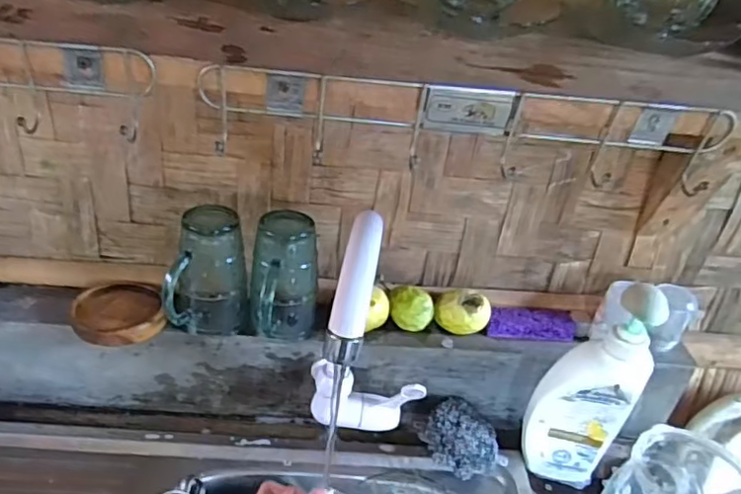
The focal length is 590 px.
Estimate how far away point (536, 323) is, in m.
0.66
